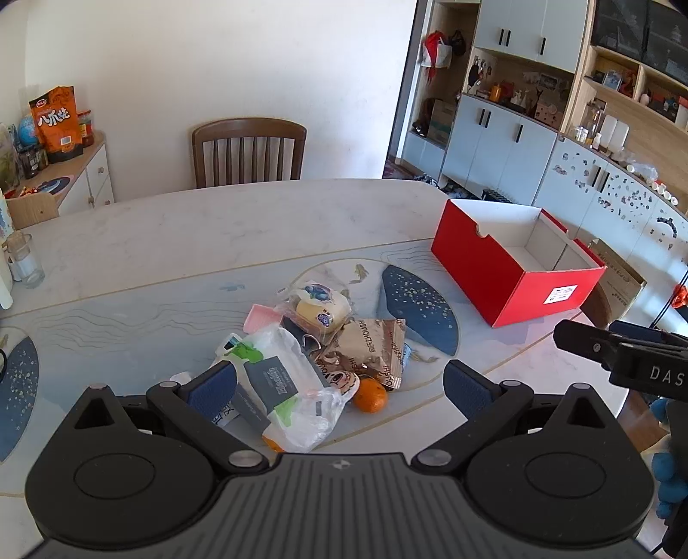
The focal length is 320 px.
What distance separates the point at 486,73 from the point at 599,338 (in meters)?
2.99

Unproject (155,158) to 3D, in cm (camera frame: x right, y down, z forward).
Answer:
(-72.8, -50.4, 104.3)

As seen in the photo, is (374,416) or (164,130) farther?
(164,130)

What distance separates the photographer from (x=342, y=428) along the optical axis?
0.30 metres

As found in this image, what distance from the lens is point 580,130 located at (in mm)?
1515

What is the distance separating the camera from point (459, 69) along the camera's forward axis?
2.33 m

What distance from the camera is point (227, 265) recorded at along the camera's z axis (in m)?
0.46

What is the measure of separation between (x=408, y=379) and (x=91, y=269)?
1.641 ft

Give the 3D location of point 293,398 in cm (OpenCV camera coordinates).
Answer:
(-3.9, 9.3, 25.7)

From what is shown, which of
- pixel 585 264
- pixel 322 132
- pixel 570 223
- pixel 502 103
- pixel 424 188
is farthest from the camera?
pixel 502 103

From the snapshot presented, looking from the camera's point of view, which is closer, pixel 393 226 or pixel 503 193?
pixel 393 226

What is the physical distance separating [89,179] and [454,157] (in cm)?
267.7

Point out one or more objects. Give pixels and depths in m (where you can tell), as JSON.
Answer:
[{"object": "crinkly clear plastic bag", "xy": [293, 387]}, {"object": "round orange tangerine", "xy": [370, 396], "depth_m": 0.301}, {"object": "white marble-patterned table", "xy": [181, 223], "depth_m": 0.534}]

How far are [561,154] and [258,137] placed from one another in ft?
6.16

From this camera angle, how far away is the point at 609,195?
1.39 m

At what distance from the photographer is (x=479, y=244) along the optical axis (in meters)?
0.46

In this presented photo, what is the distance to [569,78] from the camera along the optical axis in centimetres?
150.2

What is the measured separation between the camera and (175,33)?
759 mm
